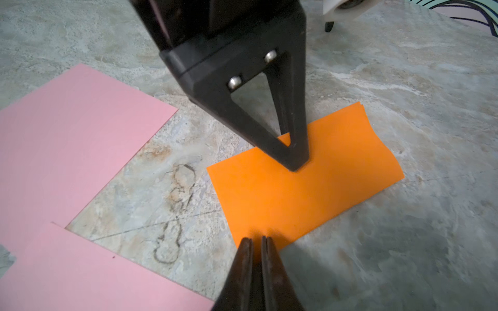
The Euclidean distance from the gripper fingertips to the pink paper at pixel [66, 274] is 10 cm.
